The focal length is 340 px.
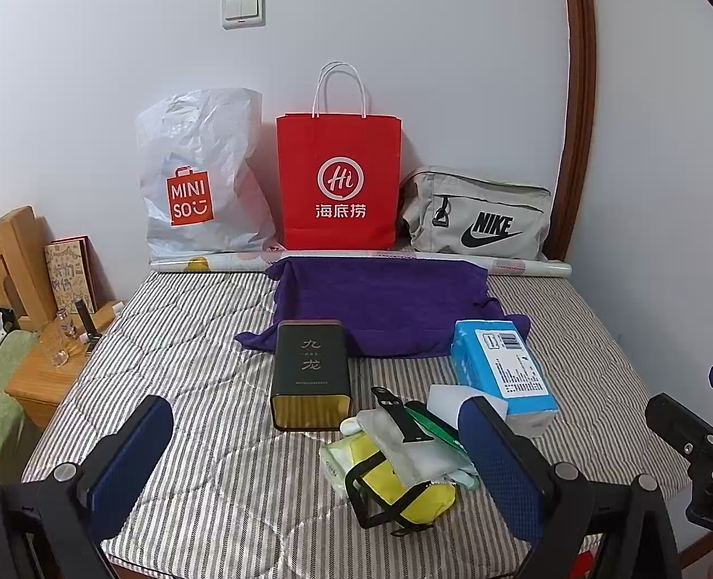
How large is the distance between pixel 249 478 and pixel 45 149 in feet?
3.012

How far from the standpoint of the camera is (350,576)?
21.3cm

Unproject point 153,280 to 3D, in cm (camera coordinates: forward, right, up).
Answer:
(57.3, -38.7, 2.0)

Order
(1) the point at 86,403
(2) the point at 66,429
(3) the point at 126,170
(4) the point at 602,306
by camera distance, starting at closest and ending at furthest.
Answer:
1. (2) the point at 66,429
2. (1) the point at 86,403
3. (3) the point at 126,170
4. (4) the point at 602,306

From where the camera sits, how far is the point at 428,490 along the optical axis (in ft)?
0.863

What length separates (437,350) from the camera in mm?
455

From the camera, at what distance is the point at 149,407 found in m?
0.087

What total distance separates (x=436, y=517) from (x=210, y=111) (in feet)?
2.131

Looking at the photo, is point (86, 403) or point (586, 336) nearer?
point (86, 403)

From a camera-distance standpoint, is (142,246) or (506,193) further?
(142,246)

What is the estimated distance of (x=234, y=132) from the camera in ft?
1.713

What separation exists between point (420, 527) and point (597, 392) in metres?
0.354

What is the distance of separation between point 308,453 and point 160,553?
18.6 centimetres

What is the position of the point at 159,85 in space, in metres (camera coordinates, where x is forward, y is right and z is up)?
(0.550, -0.408, 0.452)

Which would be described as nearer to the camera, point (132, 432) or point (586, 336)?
point (132, 432)

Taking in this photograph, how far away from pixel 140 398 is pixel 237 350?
151 millimetres

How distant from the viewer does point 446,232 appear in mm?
661

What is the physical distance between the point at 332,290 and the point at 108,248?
63.8 cm

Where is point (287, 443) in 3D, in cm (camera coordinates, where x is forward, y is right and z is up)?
(32.7, -6.9, -16.2)

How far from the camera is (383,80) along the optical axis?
62.5 centimetres

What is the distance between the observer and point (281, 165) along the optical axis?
23.20 inches

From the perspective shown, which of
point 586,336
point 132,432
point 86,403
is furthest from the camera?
point 586,336

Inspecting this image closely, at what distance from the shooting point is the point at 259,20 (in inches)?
20.28
